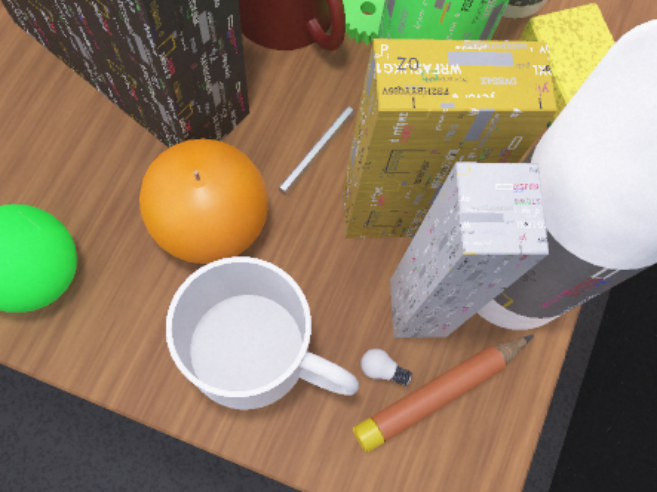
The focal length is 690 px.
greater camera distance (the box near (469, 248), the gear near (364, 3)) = the gear
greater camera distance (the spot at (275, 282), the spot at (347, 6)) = the spot at (347, 6)
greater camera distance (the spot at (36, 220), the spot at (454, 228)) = the spot at (36, 220)
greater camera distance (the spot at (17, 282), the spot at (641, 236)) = the spot at (17, 282)
